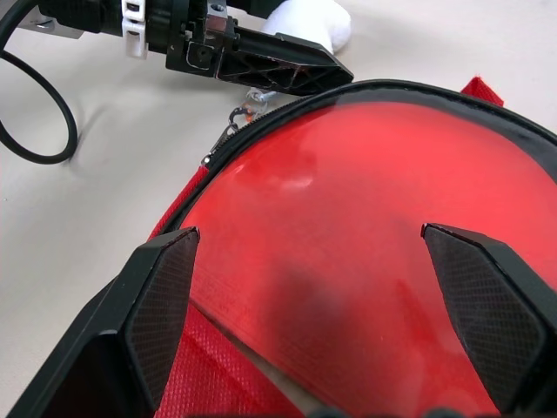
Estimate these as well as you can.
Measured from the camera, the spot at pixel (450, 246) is 9.1 cm away.
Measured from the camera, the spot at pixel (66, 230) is 19.7 cm away.
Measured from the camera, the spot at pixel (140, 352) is 6.4 cm away.
